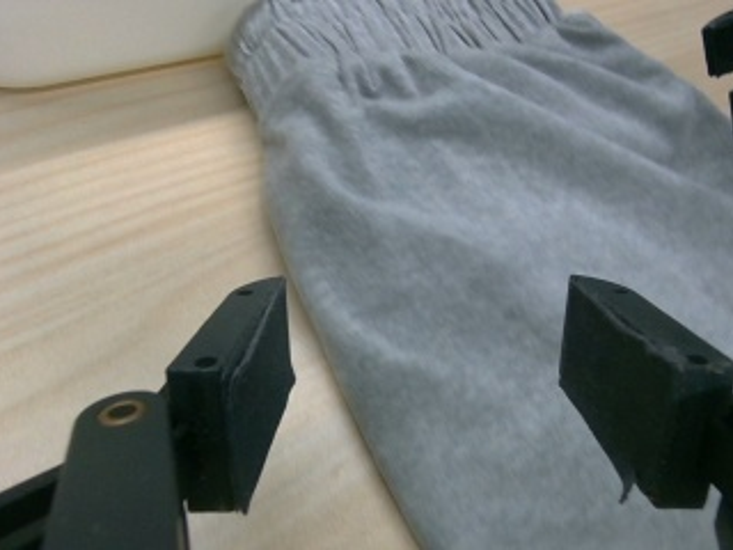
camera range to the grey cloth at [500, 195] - 18.3 centimetres
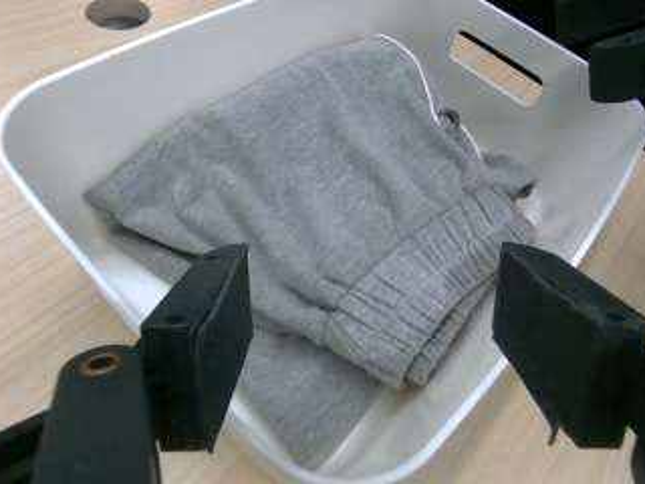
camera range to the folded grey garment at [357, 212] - 24.4 centimetres
